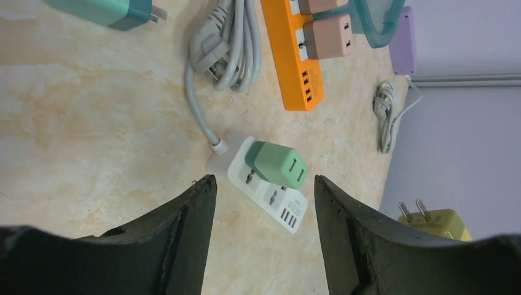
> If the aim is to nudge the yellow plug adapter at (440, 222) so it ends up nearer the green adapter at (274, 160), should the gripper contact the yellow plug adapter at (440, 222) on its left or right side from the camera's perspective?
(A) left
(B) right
B
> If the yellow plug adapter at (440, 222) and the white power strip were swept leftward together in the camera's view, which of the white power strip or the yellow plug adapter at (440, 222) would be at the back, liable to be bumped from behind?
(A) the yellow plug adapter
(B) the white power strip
A
